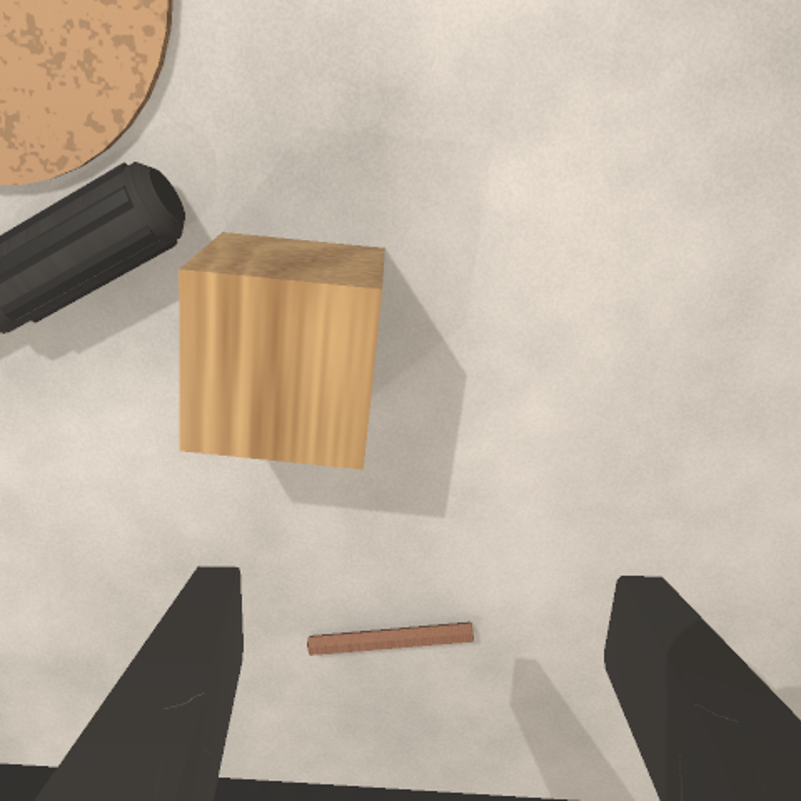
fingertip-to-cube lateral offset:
Left by 1.0 in
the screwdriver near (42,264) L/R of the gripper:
Left
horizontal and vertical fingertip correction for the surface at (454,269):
Right by 0.6 in / up by 0.9 in
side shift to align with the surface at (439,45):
Right by 0.4 in
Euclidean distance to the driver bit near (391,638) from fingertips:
5.5 in
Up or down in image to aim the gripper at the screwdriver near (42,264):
Up
